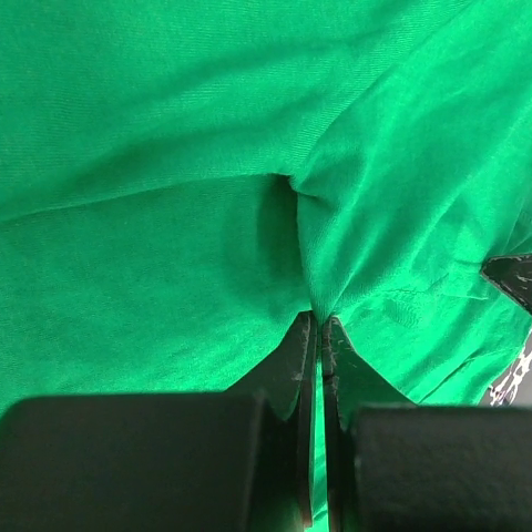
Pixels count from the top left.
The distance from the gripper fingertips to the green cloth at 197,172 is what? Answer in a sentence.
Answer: The green cloth at 197,172 is located 6.5 centimeters from the end effector's fingertips.
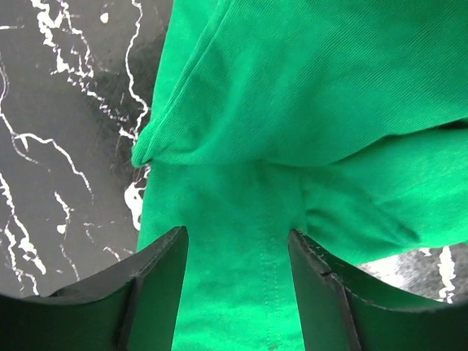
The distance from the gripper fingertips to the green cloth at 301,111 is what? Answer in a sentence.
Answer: The green cloth at 301,111 is located 6.6 centimeters from the end effector's fingertips.
